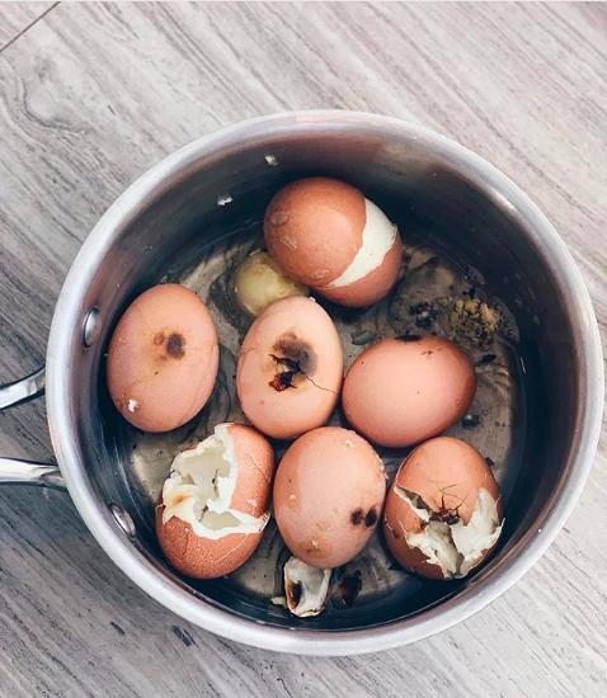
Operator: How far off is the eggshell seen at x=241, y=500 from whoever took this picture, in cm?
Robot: 49
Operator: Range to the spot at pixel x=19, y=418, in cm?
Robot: 55
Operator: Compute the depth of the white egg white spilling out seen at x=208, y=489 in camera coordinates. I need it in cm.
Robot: 50
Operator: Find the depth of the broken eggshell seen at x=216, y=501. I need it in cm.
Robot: 49
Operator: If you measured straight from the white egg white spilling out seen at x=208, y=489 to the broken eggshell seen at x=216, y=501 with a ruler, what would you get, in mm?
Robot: 7
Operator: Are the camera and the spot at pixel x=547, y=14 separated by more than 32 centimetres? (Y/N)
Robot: Y.
